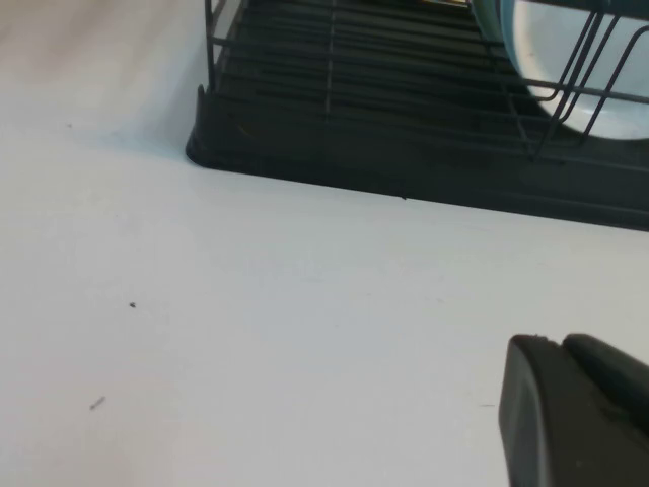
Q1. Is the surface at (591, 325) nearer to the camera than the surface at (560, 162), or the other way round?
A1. Of the surface at (560, 162) and the surface at (591, 325), the shallower in depth is the surface at (591, 325).

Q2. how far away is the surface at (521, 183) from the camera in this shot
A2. The camera sees the surface at (521, 183) at a depth of 0.376 m.

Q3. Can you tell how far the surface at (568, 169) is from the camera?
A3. The surface at (568, 169) appears at a camera distance of 0.380 m.

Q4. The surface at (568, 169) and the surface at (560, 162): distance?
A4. distance from the surface at (568, 169) to the surface at (560, 162) is roughly 0.007 m

